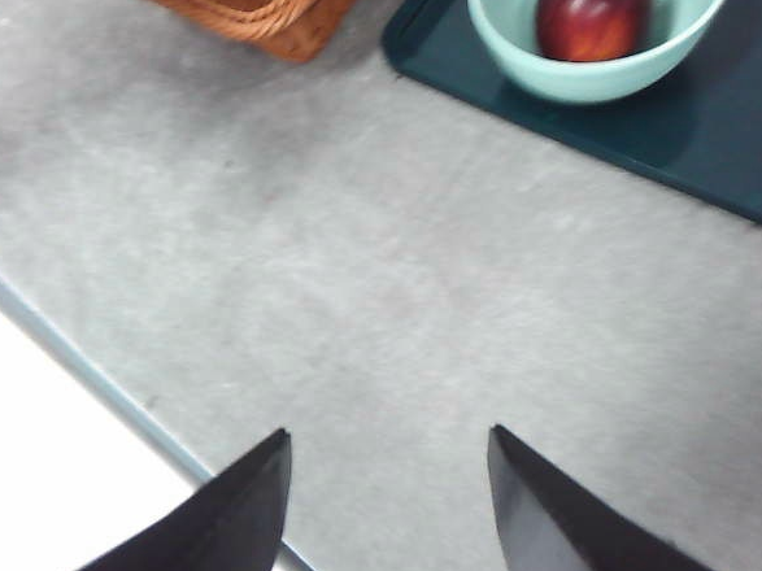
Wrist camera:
Which way should the end effector shift to line up with the dark tray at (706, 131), left or right? Answer in JSON. -> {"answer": "right"}
how far is the teal bowl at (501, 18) away from the gripper tips
In cm, please. Answer in JSON. -> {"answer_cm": 26.2}
Determine the lateral and vertical displacement of the end effector required to align it with the wicker basket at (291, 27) in the gripper's own frame. In cm, please. Answer in JSON. Use signs: + is right and up. -> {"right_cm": -5.7, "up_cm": 10.0}
In the eye-in-hand camera, how far vertically is the dark tray from the gripper's approach line in cm? Answer in JSON. Use signs: + is up. -> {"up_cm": 4.7}
